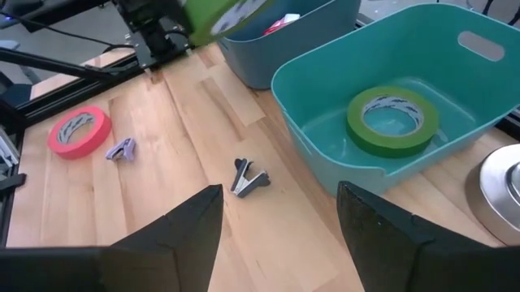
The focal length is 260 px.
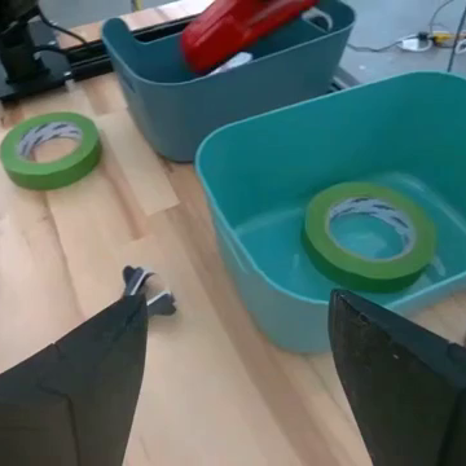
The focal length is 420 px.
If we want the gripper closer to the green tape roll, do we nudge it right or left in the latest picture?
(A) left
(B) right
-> B
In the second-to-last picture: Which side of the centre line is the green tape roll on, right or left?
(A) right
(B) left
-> A
